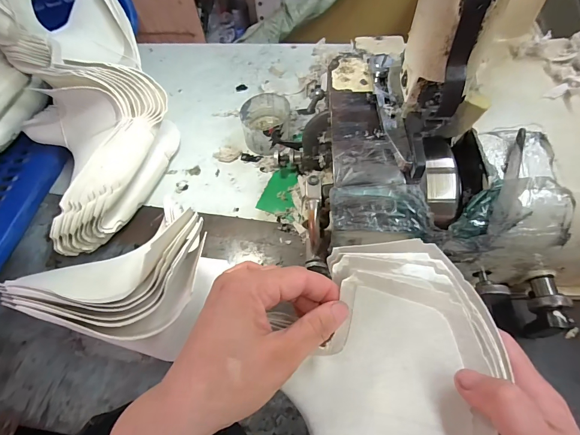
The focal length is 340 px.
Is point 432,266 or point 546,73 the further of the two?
point 546,73

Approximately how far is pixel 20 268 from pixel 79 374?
159 mm

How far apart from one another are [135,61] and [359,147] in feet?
1.268

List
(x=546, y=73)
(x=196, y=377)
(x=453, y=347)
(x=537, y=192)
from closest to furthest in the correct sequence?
(x=196, y=377) → (x=453, y=347) → (x=537, y=192) → (x=546, y=73)

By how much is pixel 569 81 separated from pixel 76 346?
0.566m

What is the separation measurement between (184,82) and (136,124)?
225 millimetres

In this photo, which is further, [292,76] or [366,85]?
[292,76]

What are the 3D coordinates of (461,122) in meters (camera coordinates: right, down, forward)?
(0.148, -0.082, 0.293)

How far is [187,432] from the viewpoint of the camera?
168 millimetres

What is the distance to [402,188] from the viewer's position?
11.14 inches

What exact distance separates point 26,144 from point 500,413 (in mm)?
617

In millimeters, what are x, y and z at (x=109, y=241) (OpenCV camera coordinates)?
(-224, 30, 422)

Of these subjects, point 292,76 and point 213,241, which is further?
point 292,76

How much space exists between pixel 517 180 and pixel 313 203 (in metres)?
0.166

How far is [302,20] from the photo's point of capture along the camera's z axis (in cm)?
89.2

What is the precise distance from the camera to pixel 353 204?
28.6 cm

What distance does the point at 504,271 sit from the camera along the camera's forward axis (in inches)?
12.90

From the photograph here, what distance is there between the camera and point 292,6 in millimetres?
879

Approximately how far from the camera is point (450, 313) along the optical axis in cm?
21.5

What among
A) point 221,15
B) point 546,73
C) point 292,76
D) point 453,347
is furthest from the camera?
point 221,15

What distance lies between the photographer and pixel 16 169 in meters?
0.489

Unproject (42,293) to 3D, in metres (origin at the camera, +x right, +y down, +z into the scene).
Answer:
(-0.215, 0.066, 0.295)

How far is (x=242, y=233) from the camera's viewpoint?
0.426 m
